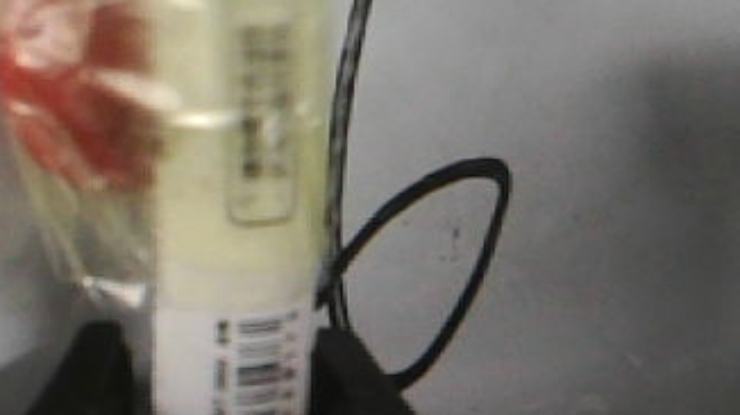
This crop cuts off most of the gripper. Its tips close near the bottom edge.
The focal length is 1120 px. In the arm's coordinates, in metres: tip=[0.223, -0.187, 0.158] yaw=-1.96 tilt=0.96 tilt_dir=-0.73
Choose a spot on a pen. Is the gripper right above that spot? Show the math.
Pen: pixel (248, 48)
Spot straight below the gripper: (211, 411)
Error right in the picture ≈ -0.014 m, after correcting for the viewing angle (in raw pixels, the point is right of the landing spot)
Error up in the picture ≈ 0.021 m
Picture right, in the arm's axes = (cos(yaw), sin(yaw)) = (cos(-1.96), sin(-1.96)) = (-0.379, -0.925)
Picture up, in the arm's axes = (-sin(yaw), cos(yaw)) = (0.925, -0.379)
Move = error right × picture right + error up × picture up = -0.014 × (-0.379, -0.925) + 0.021 × (0.925, -0.379) = (0.025, 0.005) m
Target = tip + move = (0.223, -0.187) + (0.025, 0.005) = (0.248, -0.182) m
Length of the move = √(0.025² + 0.005²) = 0.025 m
Lined up (within 0.02 m)? 0.025 ≥ 0.02, so no
